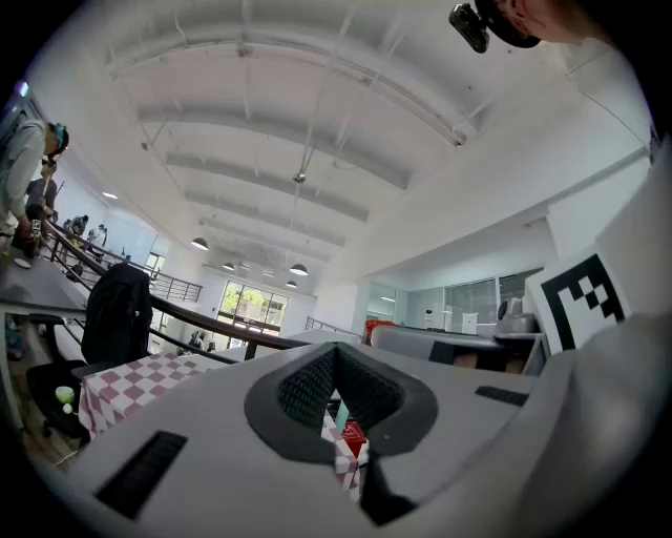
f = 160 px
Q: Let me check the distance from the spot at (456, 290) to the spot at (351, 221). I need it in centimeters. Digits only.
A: 308.7
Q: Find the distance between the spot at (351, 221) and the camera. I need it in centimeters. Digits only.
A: 412.6
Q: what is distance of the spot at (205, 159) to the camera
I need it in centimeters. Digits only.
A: 272.4
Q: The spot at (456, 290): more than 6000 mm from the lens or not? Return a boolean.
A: false
